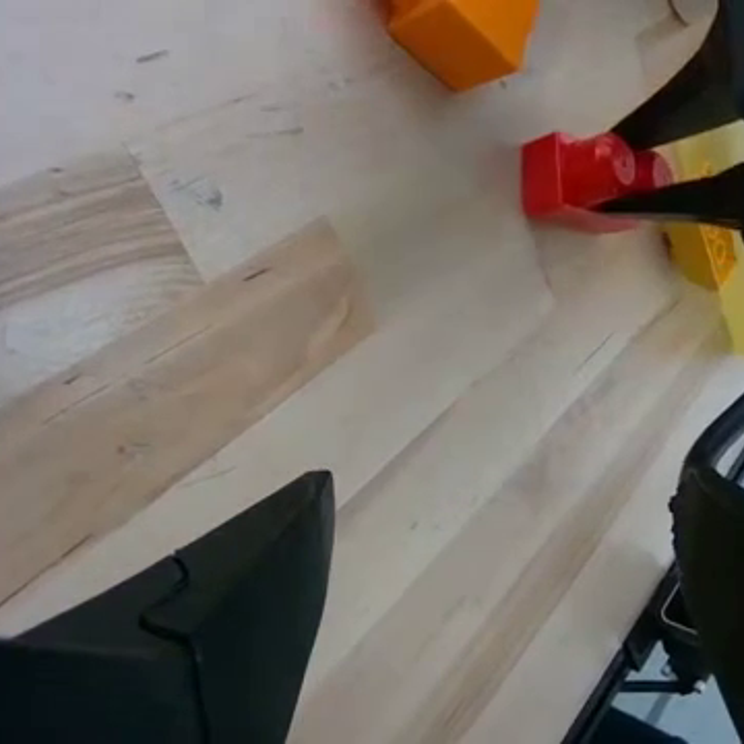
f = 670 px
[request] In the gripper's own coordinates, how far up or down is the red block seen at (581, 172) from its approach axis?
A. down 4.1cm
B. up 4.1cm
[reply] B
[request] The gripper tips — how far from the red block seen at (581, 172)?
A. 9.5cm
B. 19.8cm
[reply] B
